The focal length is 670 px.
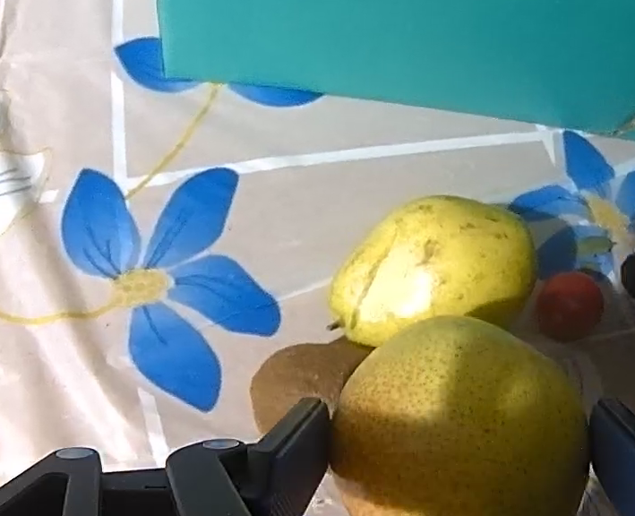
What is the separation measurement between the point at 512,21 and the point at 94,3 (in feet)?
0.712

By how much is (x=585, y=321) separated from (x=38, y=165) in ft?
0.789

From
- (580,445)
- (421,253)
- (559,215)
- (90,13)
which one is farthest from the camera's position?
(90,13)

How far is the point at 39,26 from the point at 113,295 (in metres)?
0.163

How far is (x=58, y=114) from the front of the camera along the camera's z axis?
0.291 m

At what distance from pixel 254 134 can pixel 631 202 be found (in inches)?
7.08

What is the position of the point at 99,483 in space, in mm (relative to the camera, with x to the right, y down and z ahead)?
(-34, 33, 92)

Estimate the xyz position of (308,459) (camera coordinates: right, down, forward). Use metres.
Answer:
(-0.003, 0.037, 0.121)

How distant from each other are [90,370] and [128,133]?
108 mm

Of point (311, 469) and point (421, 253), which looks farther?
point (421, 253)

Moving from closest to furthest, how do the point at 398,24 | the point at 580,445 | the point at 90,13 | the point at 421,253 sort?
the point at 580,445, the point at 421,253, the point at 398,24, the point at 90,13

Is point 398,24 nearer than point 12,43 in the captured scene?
Yes

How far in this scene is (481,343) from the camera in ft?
0.419

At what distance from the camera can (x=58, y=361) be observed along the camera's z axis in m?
0.238

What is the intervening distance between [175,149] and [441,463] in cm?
20.8

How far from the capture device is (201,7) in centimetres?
26.0

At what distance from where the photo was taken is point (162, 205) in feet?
0.896

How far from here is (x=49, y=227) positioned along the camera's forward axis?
0.264m

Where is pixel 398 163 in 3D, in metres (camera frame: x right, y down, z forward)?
(0.035, -0.042, 0.293)

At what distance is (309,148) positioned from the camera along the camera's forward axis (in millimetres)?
293

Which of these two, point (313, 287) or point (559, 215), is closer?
point (313, 287)

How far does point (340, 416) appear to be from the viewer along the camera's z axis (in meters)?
0.135

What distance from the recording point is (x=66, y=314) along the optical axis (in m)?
0.246
